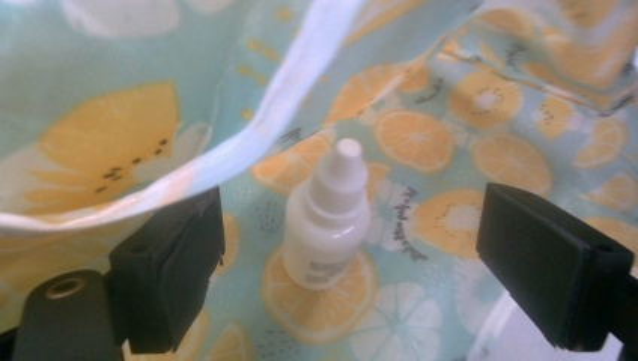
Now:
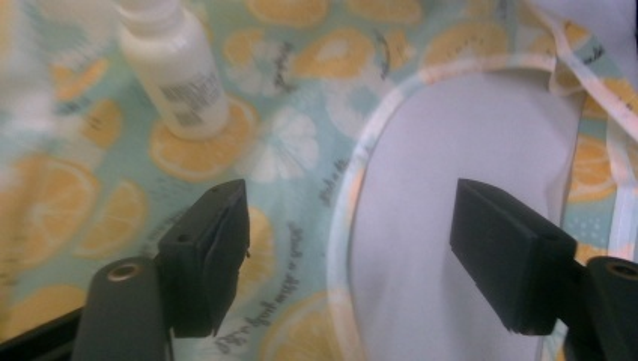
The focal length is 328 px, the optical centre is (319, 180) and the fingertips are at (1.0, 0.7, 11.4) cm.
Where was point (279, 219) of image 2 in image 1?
out of view
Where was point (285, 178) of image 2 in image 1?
out of view
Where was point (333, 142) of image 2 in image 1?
[455, 337]
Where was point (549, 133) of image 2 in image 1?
out of view
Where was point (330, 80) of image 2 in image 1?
[461, 261]
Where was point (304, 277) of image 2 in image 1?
out of view
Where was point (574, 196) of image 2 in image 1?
out of view
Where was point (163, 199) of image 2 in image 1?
[268, 356]
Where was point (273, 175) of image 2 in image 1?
out of view
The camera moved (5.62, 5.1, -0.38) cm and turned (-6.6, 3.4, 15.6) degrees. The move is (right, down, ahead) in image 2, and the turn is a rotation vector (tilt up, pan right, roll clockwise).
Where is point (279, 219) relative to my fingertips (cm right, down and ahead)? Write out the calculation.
In image 1: out of view, so can't triangulate
Depth by eye ≈ 12.8 cm
Right of the camera = (x - centre x) · depth / focal length = (279 - 319) · 12.8 / 328 = -1.6 cm
Down from the camera = (y - centre y) · depth / focal length = (219 - 180) · 12.8 / 328 = 1.5 cm
From the fingertips = (right, down, depth) - fingertips = (-1.6, 1.5, 12.8) - (1.0, 0.7, 11.4) = (-2.6, 0.8, 1.4) cm
Would the fingertips close on that exact spot? maybe
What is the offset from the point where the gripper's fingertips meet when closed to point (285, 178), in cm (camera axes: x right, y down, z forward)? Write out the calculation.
In image 1: out of view, so can't triangulate
Depth by eye ≈ 13.7 cm
Right of the camera = (x - centre x) · depth / focal length = (285 - 319) · 13.7 / 328 = -1.4 cm
Down from the camera = (y - centre y) · depth / focal length = (178 - 180) · 13.7 / 328 = -0.1 cm
From the fingertips = (right, down, depth) - fingertips = (-1.4, -0.1, 13.7) - (1.0, 0.7, 11.4) = (-2.4, -0.8, 2.3) cm
Would the fingertips close on that exact spot? no
